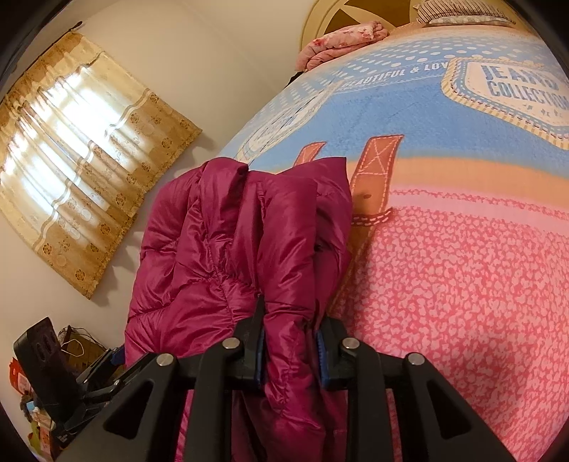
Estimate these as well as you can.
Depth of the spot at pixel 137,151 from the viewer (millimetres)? The camera is separated from the spot at pixel 137,151 by 1171 mm.
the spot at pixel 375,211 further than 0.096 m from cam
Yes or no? yes
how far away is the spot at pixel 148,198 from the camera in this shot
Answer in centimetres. The spot at pixel 148,198 has a depth from the camera of 132.3 cm.
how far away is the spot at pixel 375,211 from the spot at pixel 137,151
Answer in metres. A string stretched from the spot at pixel 137,151 to the spot at pixel 375,211 would measure 1.629 m.
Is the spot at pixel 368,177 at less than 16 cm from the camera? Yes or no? no
